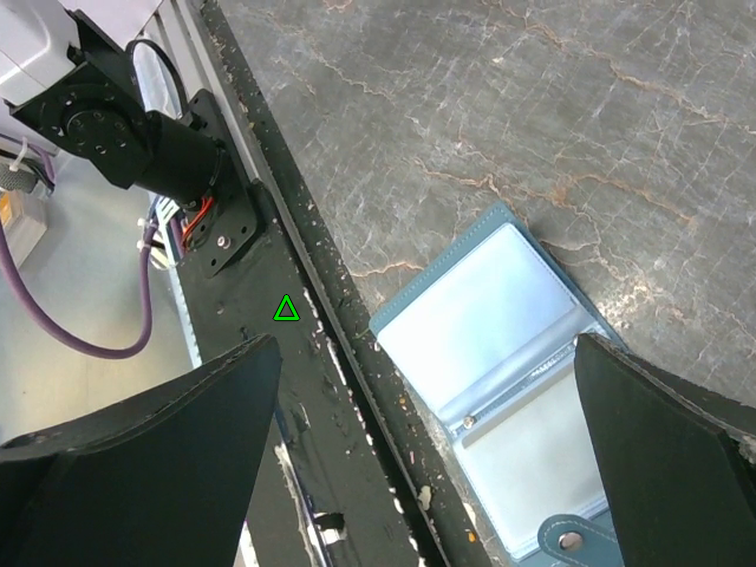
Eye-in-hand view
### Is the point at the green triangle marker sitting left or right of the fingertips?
Left.

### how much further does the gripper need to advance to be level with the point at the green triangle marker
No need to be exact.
5 in.

